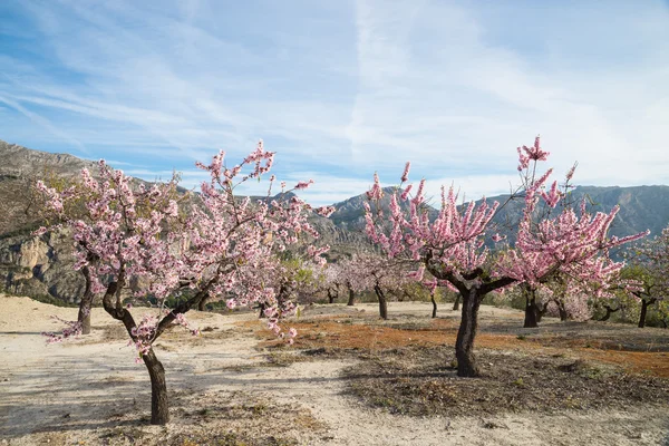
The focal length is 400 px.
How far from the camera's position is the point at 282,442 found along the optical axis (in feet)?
30.0

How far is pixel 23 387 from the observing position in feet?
46.3

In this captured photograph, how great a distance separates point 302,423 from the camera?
1031cm

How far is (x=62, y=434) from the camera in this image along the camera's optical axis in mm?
9977

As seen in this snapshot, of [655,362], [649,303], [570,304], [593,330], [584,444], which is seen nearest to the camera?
[584,444]

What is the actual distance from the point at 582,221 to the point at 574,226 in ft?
2.73

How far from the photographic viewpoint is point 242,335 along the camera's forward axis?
2575 cm

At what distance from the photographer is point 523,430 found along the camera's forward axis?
9641 millimetres

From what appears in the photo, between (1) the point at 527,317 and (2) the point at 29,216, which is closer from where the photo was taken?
(2) the point at 29,216

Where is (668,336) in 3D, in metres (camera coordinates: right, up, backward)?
(21.54, -7.30, -25.67)

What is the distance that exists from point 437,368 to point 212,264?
9.65 metres

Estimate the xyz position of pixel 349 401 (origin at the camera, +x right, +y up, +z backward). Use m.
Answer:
(0.45, -5.33, -11.85)

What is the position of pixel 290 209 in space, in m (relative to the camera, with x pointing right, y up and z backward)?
(-1.16, 0.37, -10.49)

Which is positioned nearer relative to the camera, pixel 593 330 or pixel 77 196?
pixel 77 196

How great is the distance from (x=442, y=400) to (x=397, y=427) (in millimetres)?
2112

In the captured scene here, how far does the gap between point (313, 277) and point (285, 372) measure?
40.8m

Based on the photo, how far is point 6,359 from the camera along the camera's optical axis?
61.1ft

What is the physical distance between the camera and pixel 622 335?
2614cm

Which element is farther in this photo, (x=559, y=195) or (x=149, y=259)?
(x=559, y=195)

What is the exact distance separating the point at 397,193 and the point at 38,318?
3285 centimetres

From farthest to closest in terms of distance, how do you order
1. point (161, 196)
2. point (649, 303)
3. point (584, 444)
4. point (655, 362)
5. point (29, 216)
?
point (649, 303)
point (29, 216)
point (655, 362)
point (161, 196)
point (584, 444)

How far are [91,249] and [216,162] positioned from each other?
3.50 meters

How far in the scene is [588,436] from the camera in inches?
370
